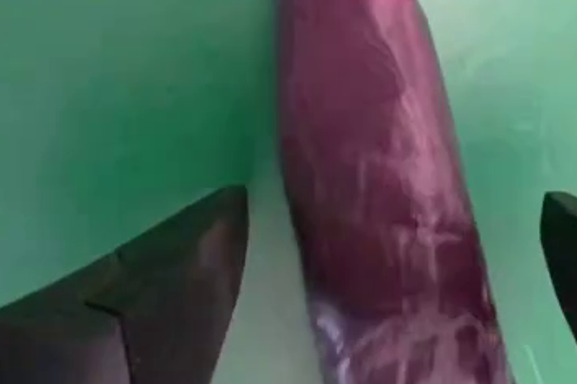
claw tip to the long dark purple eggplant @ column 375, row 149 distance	24 millimetres
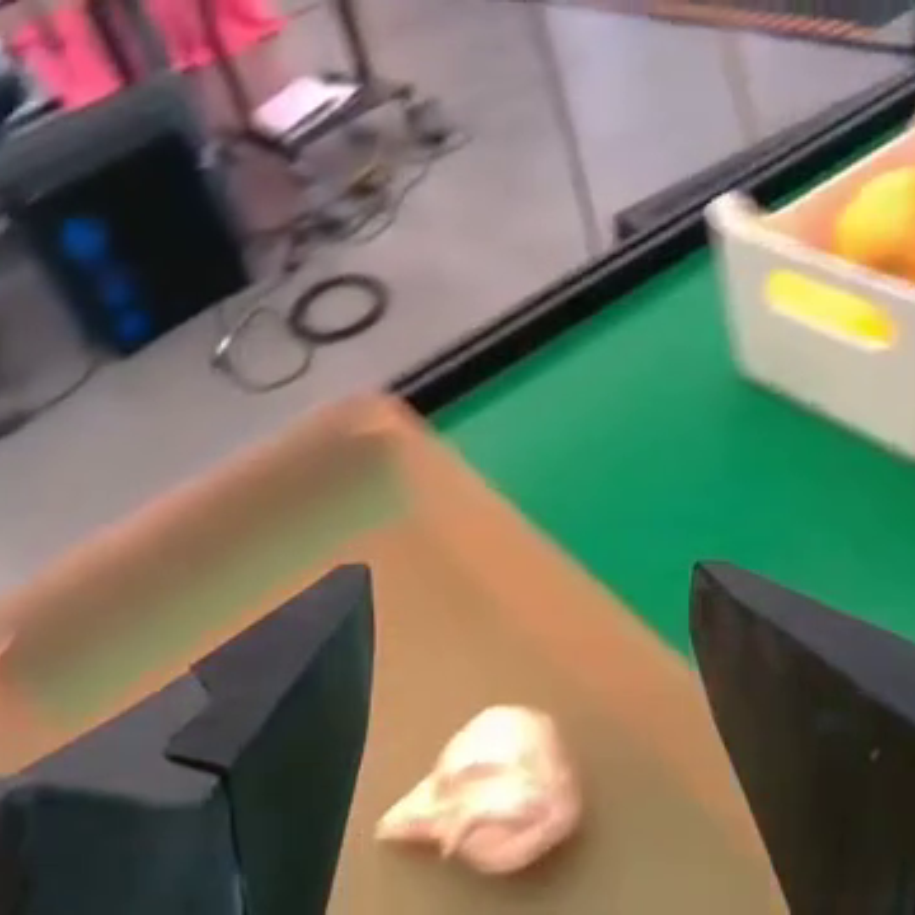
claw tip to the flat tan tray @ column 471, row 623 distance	220 millimetres
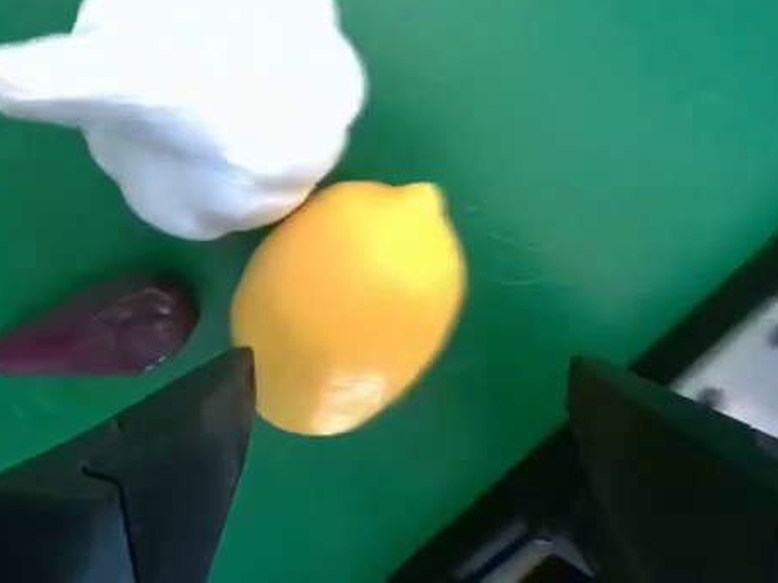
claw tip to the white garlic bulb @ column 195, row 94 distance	65 millimetres
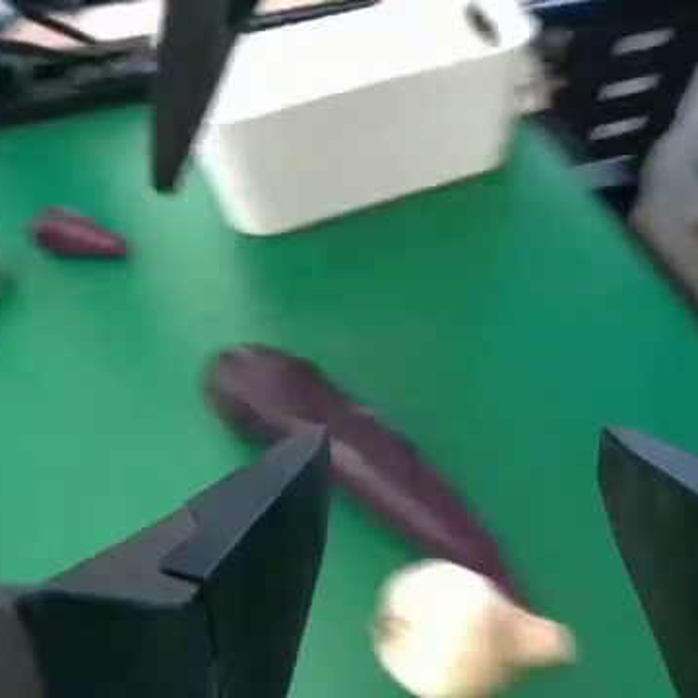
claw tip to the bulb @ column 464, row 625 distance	108 millimetres
